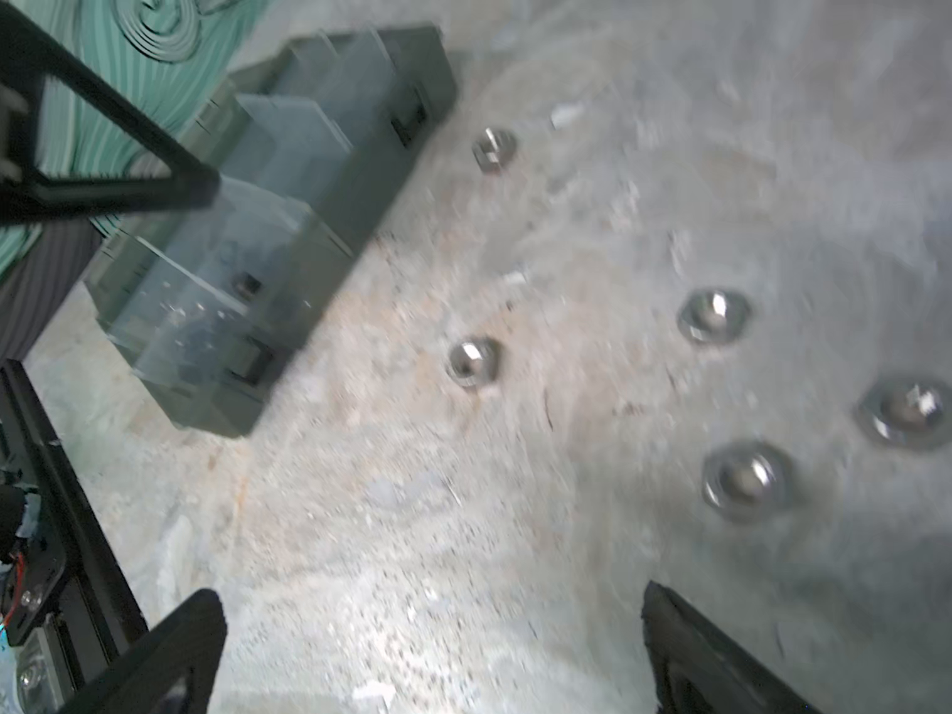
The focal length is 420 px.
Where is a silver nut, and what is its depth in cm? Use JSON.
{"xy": [910, 411], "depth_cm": 13.8}
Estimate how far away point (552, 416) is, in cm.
20.0
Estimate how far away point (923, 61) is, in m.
0.182
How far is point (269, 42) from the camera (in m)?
0.554
